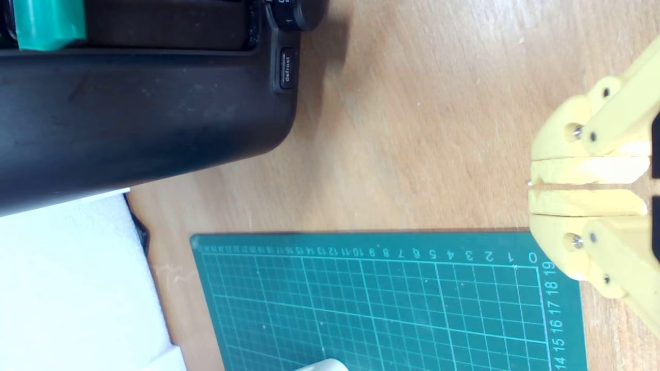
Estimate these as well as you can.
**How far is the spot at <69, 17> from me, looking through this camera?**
0.146 m

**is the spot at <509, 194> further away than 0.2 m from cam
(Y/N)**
Y

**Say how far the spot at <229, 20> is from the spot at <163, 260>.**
0.439 m

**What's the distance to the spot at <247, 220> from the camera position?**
0.452 m

